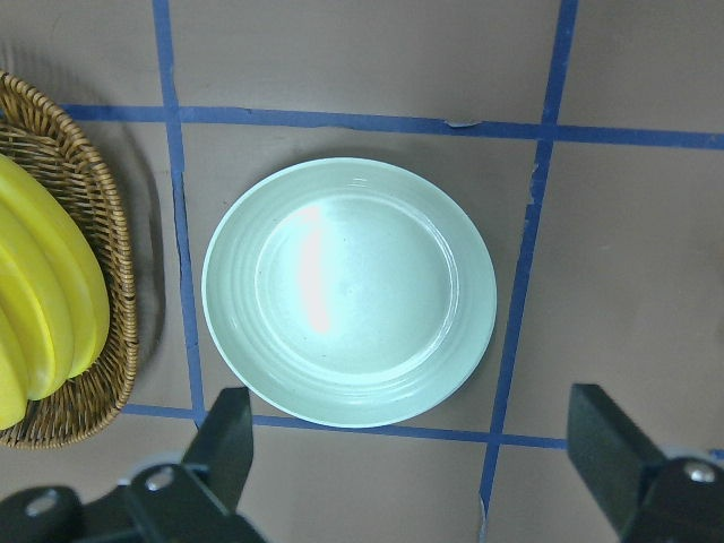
The camera is separated from the basket @ (41, 138) by 34 cm.
The left-right offset of the plate @ (347, 279) with respect to the end effector is 3 cm to the left.
Seen from the wrist camera, the basket @ (41, 138) is offset from the fingertips by 23 cm to the left.
Moving straight along its axis, the tool tip reaches the level of the plate @ (347, 279) after 21 cm.
